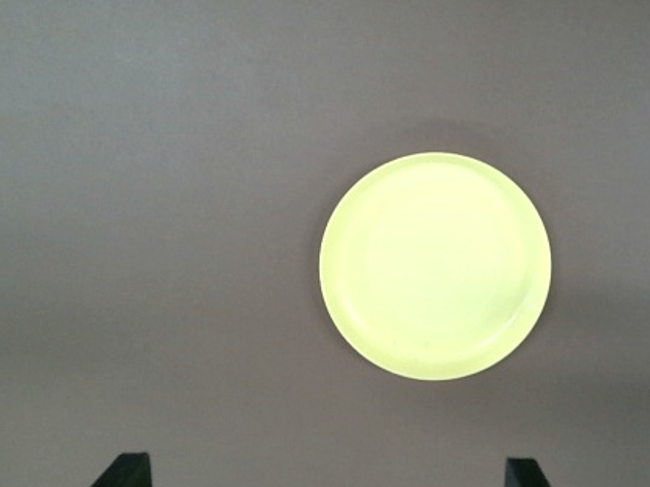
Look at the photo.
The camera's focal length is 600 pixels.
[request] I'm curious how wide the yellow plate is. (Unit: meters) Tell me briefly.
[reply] The span of the yellow plate from edge to edge is 0.185 m.
